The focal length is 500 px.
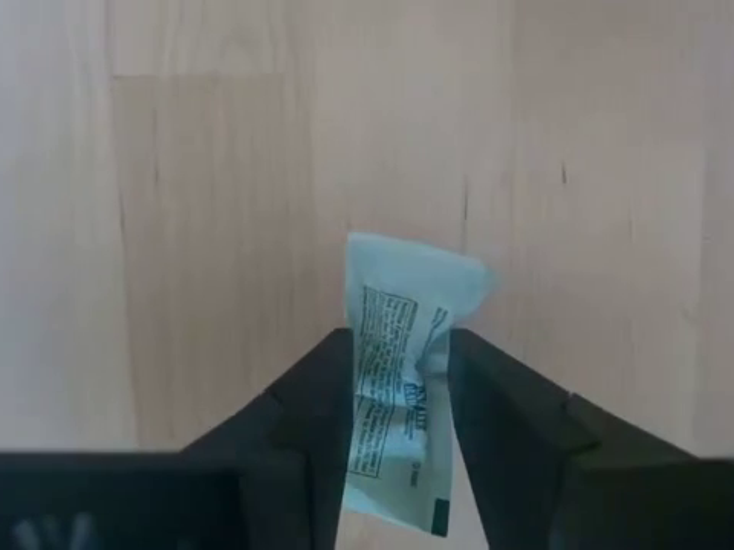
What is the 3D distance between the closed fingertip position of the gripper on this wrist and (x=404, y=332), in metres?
0.009

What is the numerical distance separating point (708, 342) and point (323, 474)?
10.7 cm

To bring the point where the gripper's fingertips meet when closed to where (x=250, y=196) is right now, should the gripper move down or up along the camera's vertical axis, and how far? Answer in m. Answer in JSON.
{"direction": "up", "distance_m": 0.037}

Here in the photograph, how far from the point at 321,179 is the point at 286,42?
0.033 metres

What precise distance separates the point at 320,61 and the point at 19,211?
8.0 cm

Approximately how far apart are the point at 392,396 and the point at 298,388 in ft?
0.156

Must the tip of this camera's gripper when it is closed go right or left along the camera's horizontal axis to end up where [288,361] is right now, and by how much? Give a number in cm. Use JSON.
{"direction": "left", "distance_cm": 2.7}

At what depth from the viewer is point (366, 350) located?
0.383ft

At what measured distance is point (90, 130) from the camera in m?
0.115

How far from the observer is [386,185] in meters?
0.117

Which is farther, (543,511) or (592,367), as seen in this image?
(592,367)

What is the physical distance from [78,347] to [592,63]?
5.54 inches

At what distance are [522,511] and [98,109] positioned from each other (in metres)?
0.120

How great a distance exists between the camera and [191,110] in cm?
11.5

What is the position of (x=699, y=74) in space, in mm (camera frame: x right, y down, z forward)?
(78, -47, 117)

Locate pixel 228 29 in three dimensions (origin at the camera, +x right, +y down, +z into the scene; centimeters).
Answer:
(-3.2, -5.7, 11.3)

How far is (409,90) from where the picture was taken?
0.380ft

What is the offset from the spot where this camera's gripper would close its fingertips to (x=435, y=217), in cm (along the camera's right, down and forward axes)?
(0.8, -3.2, 0.9)

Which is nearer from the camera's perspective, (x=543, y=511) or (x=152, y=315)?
(x=543, y=511)

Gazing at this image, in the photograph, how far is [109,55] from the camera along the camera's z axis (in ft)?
0.372

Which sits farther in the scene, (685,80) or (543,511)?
(685,80)

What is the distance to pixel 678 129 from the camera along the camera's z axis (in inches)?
4.66

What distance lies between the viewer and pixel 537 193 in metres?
0.119

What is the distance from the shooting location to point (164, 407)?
121mm

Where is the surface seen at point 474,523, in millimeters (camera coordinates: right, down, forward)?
(27, 63, 125)
